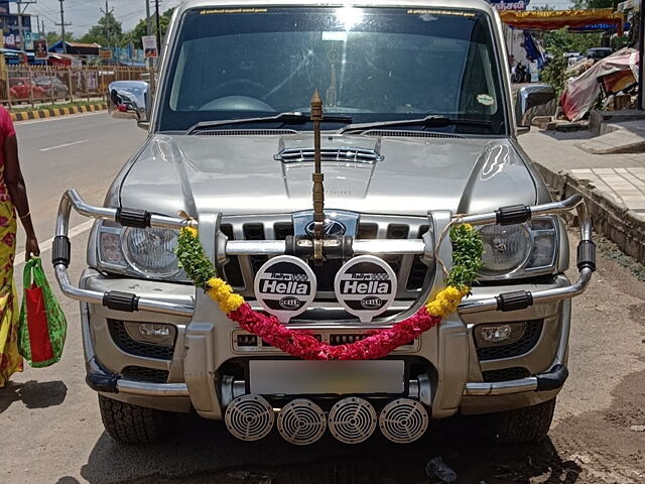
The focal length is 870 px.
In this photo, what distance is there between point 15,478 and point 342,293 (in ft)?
5.72

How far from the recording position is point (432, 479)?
3.56m

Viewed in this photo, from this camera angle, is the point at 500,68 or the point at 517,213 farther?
the point at 500,68

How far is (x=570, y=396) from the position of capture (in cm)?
454

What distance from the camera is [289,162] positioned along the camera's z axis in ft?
11.9

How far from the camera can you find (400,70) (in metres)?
4.45

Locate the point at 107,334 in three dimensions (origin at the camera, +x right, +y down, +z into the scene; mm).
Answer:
(-806, 345, 3262)

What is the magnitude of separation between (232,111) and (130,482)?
1846 millimetres

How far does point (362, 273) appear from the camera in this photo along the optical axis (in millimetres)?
2939

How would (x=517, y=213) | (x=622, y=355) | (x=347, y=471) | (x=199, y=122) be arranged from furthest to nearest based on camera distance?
(x=622, y=355), (x=199, y=122), (x=347, y=471), (x=517, y=213)

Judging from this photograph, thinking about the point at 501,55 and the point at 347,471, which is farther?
the point at 501,55

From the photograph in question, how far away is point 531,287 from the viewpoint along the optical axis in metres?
3.19

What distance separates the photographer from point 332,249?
3021mm

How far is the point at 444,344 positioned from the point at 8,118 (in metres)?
2.71

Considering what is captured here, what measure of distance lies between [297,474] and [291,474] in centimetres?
3

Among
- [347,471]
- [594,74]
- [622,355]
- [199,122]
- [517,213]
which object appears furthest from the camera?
[594,74]

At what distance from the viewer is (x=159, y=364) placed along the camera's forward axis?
3.18 m

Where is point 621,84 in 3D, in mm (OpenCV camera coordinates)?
(6323, -3337, 18422)

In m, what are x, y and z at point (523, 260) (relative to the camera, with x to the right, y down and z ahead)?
(0.75, 0.07, 3.26)

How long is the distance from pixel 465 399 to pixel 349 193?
0.88 m

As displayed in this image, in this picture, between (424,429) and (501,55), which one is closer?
(424,429)

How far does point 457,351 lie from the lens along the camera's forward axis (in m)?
3.06

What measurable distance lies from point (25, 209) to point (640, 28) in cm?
1479
